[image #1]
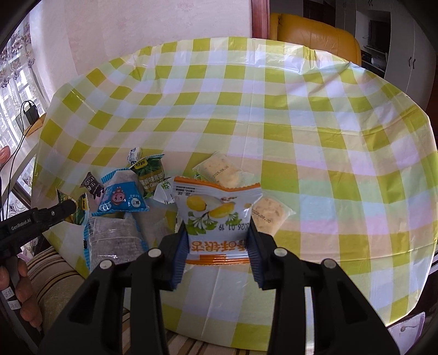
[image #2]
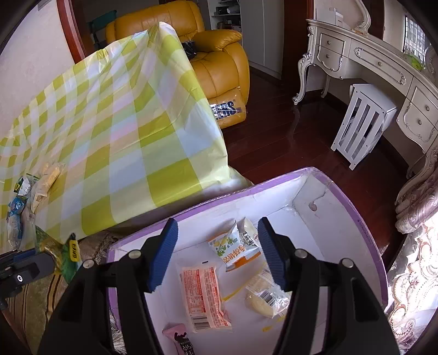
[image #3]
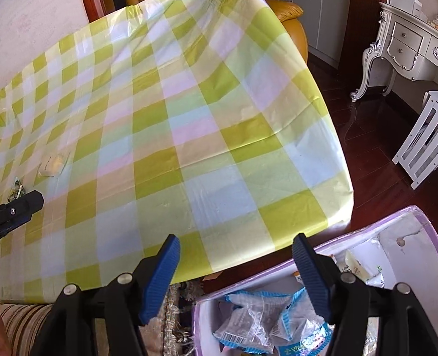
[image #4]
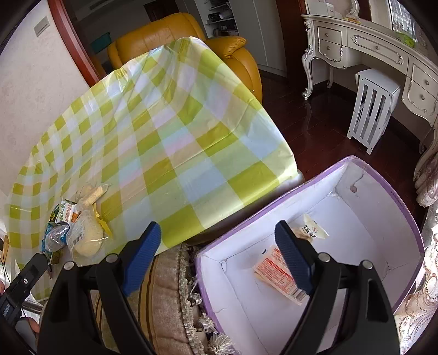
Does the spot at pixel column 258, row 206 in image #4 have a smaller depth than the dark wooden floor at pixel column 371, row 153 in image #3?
yes
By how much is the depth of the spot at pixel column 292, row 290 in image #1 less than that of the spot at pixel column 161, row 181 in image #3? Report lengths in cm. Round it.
16 cm
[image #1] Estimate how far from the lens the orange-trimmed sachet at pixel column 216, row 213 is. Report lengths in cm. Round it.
about 10 cm
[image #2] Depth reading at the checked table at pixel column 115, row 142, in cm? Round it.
about 24 cm
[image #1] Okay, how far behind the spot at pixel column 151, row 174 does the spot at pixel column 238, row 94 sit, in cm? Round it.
about 17 cm
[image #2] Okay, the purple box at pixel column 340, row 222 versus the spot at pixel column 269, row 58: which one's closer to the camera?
the purple box at pixel column 340, row 222
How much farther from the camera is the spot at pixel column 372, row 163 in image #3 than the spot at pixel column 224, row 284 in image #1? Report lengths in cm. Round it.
72 cm
